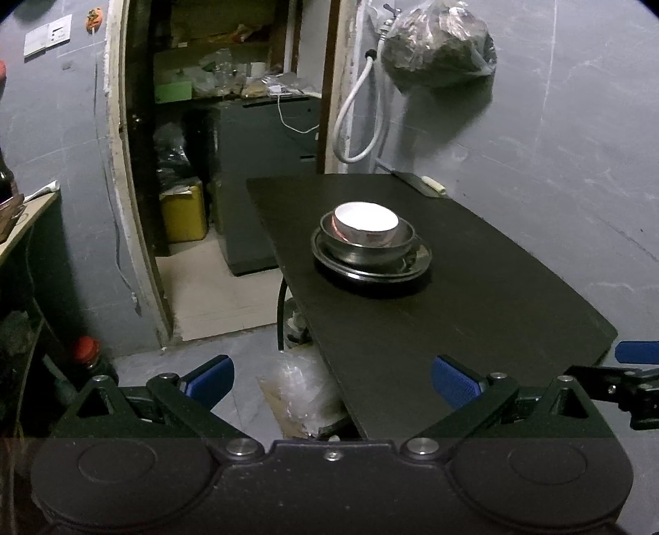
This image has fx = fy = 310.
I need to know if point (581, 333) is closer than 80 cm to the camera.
yes

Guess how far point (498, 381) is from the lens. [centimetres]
The camera is 8.8 cm from point (498, 381).

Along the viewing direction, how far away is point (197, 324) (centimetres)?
Depth: 129.6 cm.

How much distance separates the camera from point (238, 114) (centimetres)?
It's roughly 111.8 cm from the lens.

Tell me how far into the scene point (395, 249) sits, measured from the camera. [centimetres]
38.5 cm, roughly.

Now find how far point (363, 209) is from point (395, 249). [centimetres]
They're about 7.9 cm apart.

